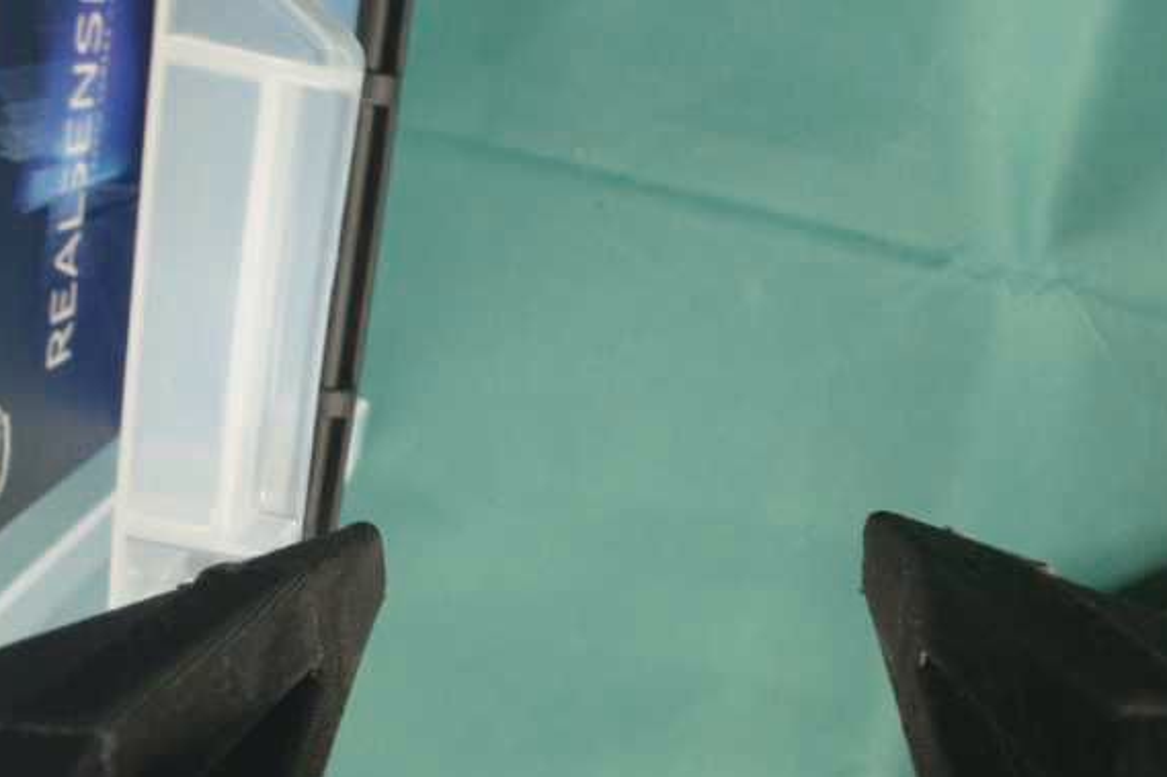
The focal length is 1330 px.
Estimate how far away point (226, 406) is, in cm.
19.2
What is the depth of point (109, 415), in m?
0.32
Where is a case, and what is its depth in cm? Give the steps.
Position in the image: (226, 349)
Edges: (132, 296), (326, 314)
Span in pixels = sqrt((326 - 132)^2 + (314 - 296)^2) = 195 px
Real span: about 2.8 cm
Distance from the camera = focal length * real span / span in pixels = 1330 * 2.8 / 195 = 19.1 cm
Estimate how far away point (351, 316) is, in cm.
25.2
